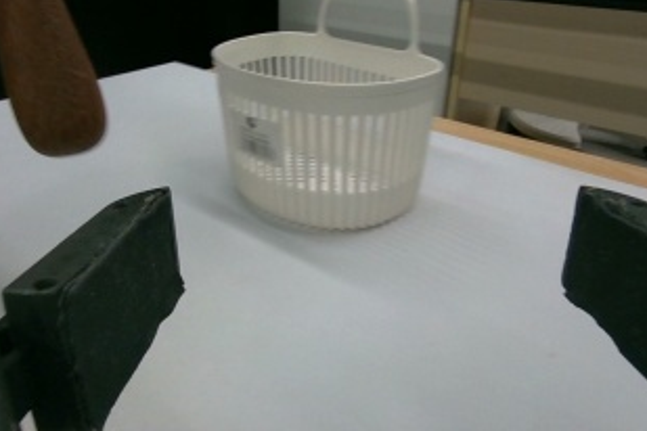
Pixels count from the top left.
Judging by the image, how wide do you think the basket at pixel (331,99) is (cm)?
15.2 centimeters
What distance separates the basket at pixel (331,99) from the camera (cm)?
25.0 centimeters
